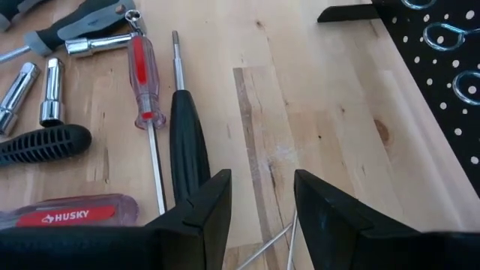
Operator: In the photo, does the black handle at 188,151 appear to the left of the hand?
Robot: Yes.
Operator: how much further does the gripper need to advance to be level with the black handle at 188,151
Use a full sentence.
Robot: The forward distance from the fingertips along the tool axis to the black handle at 188,151 is 2.9 inches.
